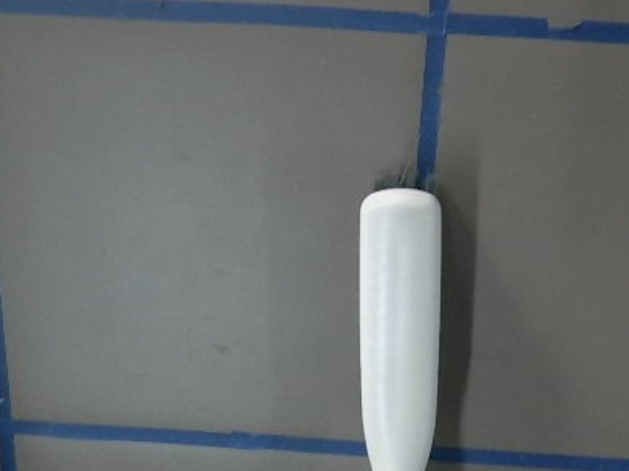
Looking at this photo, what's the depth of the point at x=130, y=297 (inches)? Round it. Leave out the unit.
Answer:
16
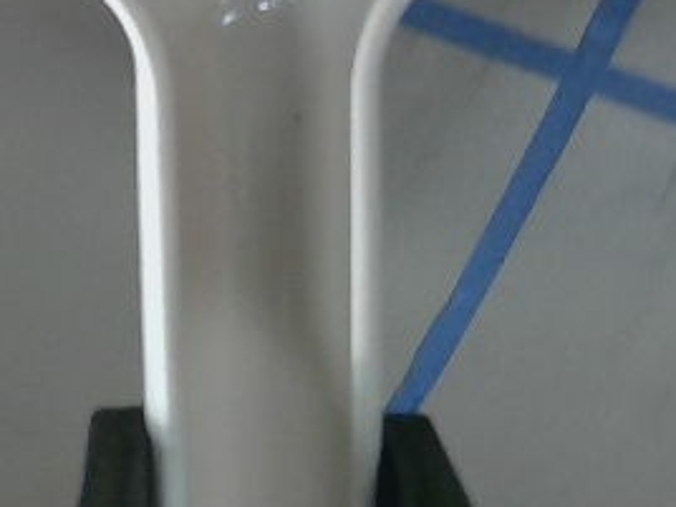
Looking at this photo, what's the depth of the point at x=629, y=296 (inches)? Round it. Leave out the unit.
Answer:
14
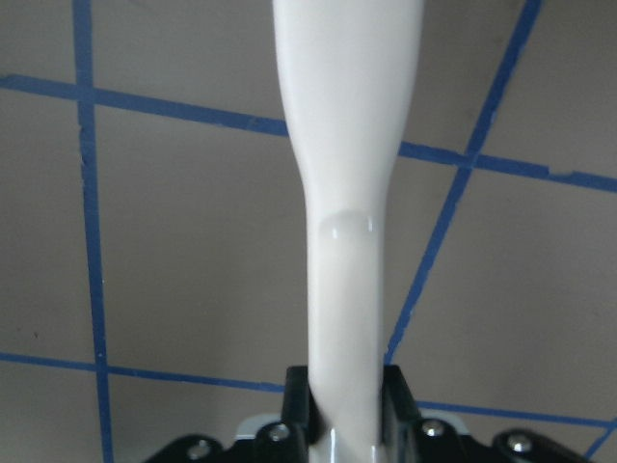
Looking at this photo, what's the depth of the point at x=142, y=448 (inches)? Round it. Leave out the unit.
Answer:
17
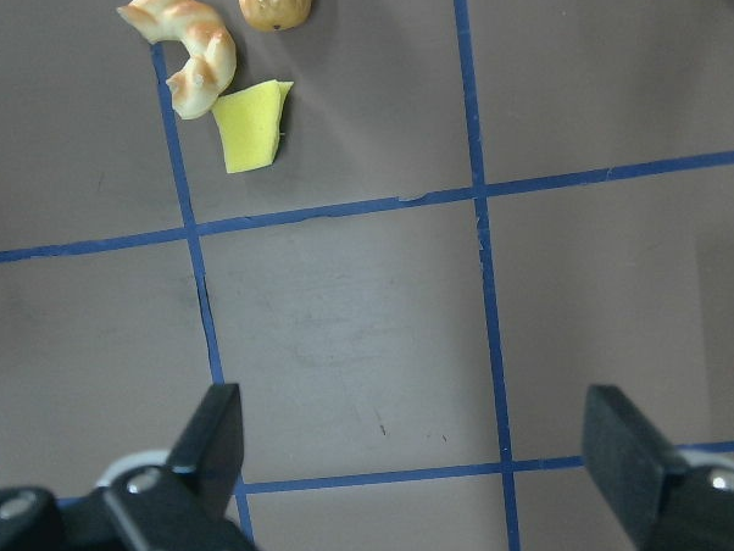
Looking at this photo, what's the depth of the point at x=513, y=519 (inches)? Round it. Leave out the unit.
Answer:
19
